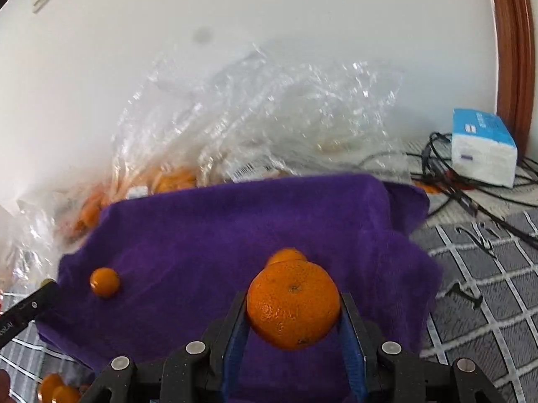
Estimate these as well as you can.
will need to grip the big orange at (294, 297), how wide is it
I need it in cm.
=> My estimate is 4.0 cm.
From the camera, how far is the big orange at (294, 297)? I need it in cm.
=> The big orange at (294, 297) sits about 10.1 cm away.
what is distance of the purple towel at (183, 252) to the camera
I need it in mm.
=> 244 mm.
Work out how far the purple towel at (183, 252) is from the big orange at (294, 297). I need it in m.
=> I get 0.182 m.
